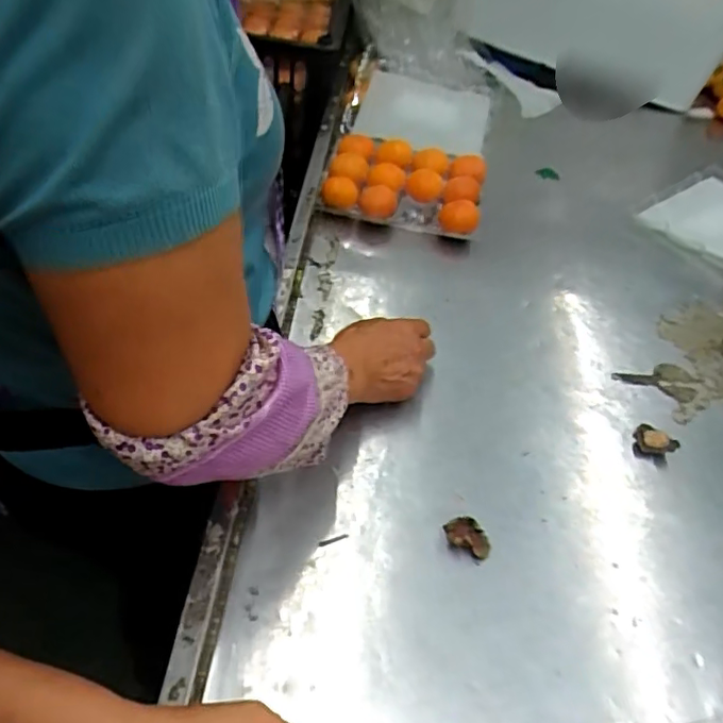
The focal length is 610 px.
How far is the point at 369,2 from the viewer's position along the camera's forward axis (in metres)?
0.917

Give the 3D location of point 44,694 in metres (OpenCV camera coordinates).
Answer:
(-0.168, 0.177, 0.324)

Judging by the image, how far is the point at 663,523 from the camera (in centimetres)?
55.8

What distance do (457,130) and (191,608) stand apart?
727 mm

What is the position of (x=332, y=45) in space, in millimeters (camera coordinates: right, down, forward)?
(-45, -491, 947)

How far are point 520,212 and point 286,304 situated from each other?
0.332 m

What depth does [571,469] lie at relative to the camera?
592 millimetres

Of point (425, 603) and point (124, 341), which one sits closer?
point (124, 341)

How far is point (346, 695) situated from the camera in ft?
1.499

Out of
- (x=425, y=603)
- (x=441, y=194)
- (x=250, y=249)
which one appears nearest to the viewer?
(x=250, y=249)

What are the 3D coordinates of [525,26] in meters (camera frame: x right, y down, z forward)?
(0.285, -0.582, 1.058)

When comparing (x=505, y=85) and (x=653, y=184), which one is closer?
(x=653, y=184)

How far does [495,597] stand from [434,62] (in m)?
0.782

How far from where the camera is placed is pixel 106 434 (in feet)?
1.042

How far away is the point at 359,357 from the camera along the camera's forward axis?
0.570m

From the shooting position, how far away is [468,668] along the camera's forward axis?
1.541 feet

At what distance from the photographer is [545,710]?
454 millimetres

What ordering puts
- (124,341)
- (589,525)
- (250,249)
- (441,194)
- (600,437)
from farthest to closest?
(441,194)
(600,437)
(589,525)
(250,249)
(124,341)

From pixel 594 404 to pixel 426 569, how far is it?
260mm

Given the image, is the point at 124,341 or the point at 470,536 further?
the point at 470,536

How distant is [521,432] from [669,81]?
1202 mm

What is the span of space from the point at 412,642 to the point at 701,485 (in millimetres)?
321

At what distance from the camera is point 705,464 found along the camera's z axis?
1.967 ft
